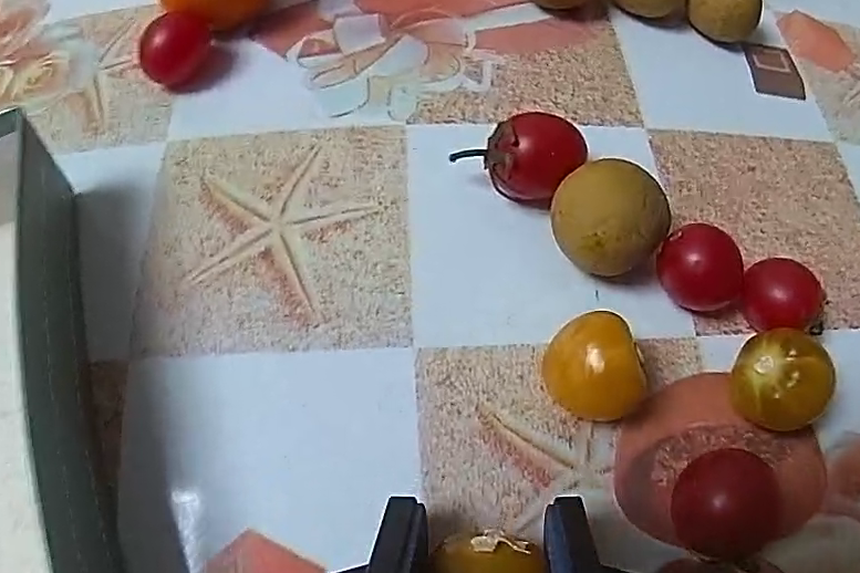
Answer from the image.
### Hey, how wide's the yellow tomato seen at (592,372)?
2.0 centimeters

